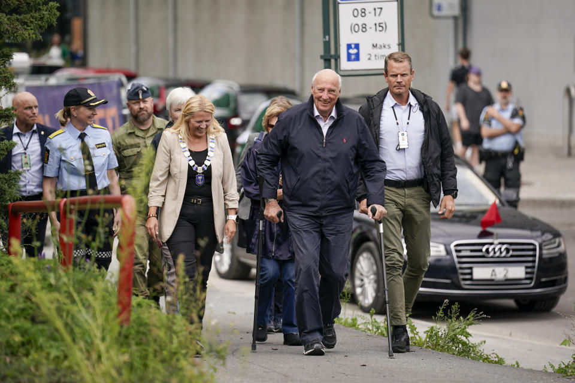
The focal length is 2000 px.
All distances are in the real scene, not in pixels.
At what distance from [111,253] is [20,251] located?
5.19m

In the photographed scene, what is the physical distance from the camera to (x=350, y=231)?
1405cm

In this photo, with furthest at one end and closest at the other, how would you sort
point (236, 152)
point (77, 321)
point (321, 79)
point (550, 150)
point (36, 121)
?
1. point (550, 150)
2. point (236, 152)
3. point (36, 121)
4. point (321, 79)
5. point (77, 321)

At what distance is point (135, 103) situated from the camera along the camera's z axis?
52.2ft

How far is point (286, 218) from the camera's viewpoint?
50.5 ft

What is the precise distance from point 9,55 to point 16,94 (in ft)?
10.1

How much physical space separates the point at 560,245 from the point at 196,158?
6.88 metres

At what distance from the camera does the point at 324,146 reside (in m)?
13.6

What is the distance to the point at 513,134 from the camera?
27562 mm

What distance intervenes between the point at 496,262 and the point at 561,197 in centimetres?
1651

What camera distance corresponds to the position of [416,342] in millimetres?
15000

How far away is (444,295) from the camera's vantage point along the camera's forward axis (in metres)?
18.9

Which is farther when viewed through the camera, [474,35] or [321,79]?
[474,35]

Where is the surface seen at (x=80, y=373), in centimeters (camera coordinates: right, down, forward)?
(-86, 76, 836)

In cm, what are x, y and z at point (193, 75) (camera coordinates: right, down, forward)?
(-325, -401, 6925)

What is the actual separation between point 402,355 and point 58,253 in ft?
10.4

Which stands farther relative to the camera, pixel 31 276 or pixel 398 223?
pixel 398 223

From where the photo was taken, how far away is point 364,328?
16547 millimetres

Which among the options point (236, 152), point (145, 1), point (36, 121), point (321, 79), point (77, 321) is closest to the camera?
point (77, 321)

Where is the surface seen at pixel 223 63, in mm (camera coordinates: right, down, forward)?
(-2187, -4404, 68562)

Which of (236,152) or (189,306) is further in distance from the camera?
(236,152)

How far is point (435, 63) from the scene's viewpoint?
190 ft

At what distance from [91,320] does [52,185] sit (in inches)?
248
